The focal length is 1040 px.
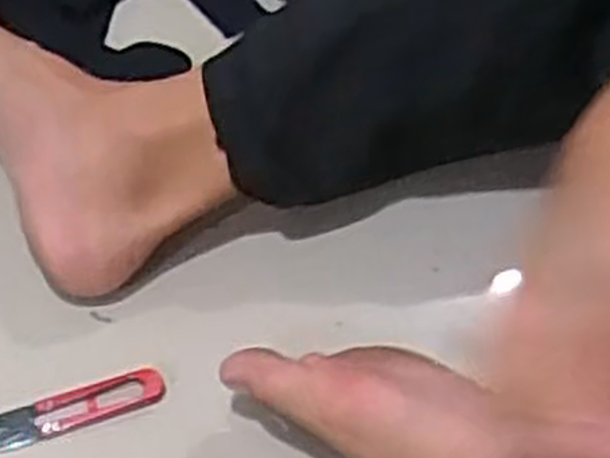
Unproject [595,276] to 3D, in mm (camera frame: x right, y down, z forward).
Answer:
(83, 13, 305)

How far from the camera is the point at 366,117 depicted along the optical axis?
0.60 m

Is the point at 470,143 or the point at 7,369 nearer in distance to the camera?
the point at 7,369

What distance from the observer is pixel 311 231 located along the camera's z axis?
0.65 metres

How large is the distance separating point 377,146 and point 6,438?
268 mm

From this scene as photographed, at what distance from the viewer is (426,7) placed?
1.923 feet

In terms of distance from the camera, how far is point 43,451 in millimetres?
550

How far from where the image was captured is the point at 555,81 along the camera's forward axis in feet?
2.04

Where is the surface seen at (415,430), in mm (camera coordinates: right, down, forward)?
(52, 94, 499)

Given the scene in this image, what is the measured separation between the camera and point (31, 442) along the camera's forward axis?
0.55 metres

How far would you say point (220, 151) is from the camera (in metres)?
0.60

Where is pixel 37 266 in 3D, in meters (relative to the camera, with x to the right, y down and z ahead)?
(-0.159, 0.022, 0.612)

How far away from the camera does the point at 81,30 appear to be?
752 mm

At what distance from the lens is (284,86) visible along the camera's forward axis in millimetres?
575

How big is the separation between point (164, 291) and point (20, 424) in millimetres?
114

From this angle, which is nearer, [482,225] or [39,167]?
[39,167]

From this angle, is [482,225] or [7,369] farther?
[482,225]

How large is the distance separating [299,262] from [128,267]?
0.343ft

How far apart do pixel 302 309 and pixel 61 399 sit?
0.15m

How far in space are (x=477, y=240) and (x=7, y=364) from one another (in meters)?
0.29

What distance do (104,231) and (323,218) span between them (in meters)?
0.14
